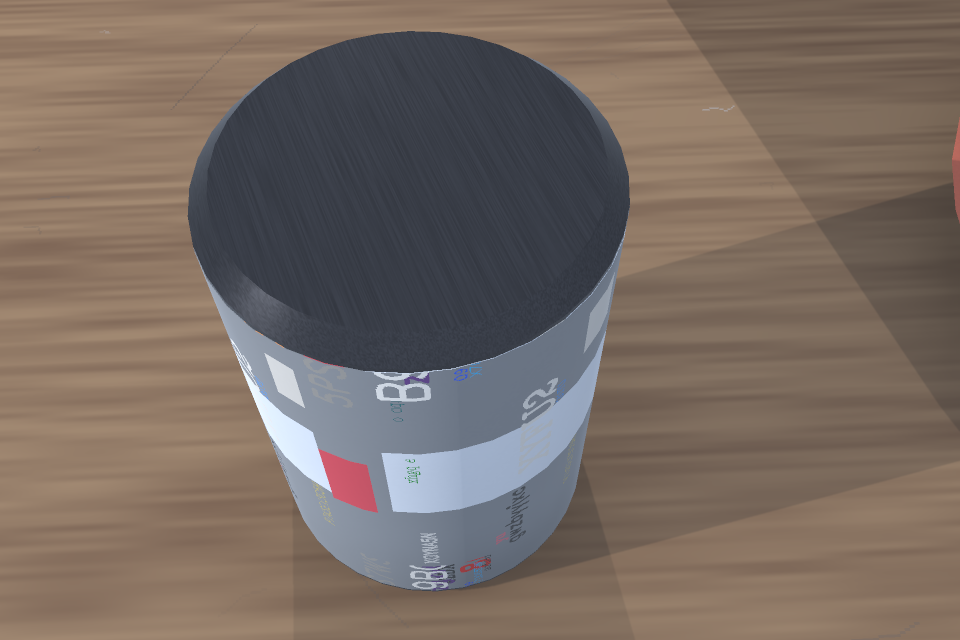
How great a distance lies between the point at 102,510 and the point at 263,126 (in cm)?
12.7

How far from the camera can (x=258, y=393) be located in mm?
176

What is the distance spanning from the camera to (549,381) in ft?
0.534

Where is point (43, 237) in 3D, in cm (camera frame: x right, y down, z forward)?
(-13.1, -2.5, 29.2)

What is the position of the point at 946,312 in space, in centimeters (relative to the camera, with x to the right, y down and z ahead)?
(13.3, -0.2, 27.6)

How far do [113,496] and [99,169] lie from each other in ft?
0.375

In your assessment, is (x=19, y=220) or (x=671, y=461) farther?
(x=19, y=220)

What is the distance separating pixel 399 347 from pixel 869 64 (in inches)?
10.10

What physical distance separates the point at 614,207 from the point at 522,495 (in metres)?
0.068

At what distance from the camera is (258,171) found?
0.524ft

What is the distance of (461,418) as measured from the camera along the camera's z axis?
158mm

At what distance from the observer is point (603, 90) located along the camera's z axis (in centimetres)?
32.6

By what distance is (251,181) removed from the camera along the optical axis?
158mm

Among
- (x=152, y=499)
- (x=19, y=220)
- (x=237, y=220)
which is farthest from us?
(x=19, y=220)

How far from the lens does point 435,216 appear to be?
154 millimetres

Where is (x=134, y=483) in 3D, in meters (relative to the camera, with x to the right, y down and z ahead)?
(-0.088, 0.042, 0.248)

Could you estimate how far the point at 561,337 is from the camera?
15.3 cm

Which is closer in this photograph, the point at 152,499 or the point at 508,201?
the point at 508,201

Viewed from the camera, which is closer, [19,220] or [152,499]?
[152,499]

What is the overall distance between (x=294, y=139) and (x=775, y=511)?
0.154 m

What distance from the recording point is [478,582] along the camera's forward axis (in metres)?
0.228

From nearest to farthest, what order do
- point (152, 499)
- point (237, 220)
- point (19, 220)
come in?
point (237, 220)
point (152, 499)
point (19, 220)

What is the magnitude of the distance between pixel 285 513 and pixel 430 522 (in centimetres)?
6.5
